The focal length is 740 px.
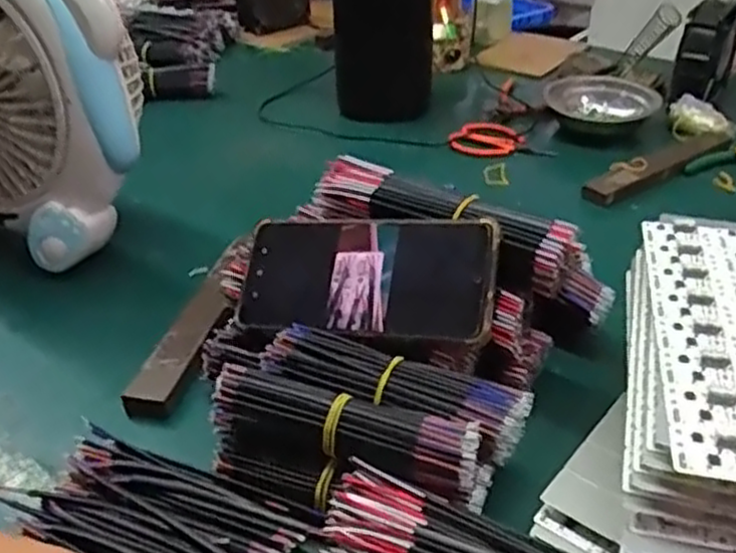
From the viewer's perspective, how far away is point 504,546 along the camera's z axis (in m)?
0.353

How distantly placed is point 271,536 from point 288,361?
0.096 m

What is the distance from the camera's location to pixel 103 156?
56.8 cm

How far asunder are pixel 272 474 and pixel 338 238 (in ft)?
0.506

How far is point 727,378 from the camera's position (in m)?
0.326

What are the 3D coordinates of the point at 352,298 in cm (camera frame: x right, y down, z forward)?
(-0.9, 1.3, 45.1)

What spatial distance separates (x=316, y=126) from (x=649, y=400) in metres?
0.653

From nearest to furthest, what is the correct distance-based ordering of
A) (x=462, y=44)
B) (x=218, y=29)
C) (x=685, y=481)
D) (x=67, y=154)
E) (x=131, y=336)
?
(x=685, y=481) → (x=67, y=154) → (x=131, y=336) → (x=462, y=44) → (x=218, y=29)

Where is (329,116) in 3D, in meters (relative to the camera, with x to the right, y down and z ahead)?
(-0.047, -0.198, 0.914)

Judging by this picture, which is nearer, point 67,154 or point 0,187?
point 67,154

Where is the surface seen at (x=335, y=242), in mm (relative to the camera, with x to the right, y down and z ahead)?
(-21, -22, 478)

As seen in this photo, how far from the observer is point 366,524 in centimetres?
36.2

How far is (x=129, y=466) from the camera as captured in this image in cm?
41.8

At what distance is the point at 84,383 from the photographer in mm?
645

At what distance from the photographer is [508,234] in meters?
0.438

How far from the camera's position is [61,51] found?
0.509 metres

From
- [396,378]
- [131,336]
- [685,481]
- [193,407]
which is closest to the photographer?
[685,481]

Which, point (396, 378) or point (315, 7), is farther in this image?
point (315, 7)

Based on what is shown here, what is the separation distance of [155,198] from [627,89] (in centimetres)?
53.8

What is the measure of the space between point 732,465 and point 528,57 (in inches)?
32.03

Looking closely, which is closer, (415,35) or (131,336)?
(131,336)

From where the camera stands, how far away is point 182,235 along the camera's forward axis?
64.2 cm

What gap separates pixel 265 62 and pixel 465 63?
28.3 centimetres
